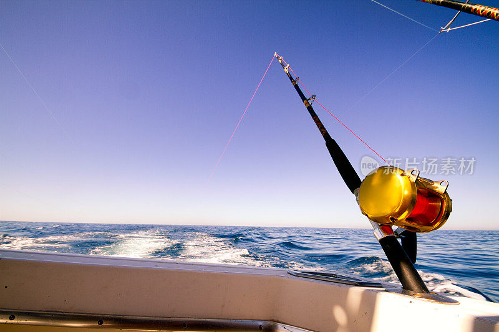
Taking depth into account, what's the distance between the fishing rod at pixel (390, 203) and the gold fishing reel at pixel (404, 199)? A rough figure will do. Answer in a sentence. The fishing rod at pixel (390, 203) and the gold fishing reel at pixel (404, 199) sit about 3 centimeters from each other.
Give me the depth of the gold fishing reel at pixel (404, 199). A rough figure will do. Answer in a sentence. Along the camera's viewing axis, the gold fishing reel at pixel (404, 199) is 57 centimeters out.
Please tell me the depth of the fishing rod at pixel (390, 203) as seen from the camera. A rough figure will do. Answer in a sentence. In camera coordinates, the fishing rod at pixel (390, 203) has a depth of 58 centimeters.
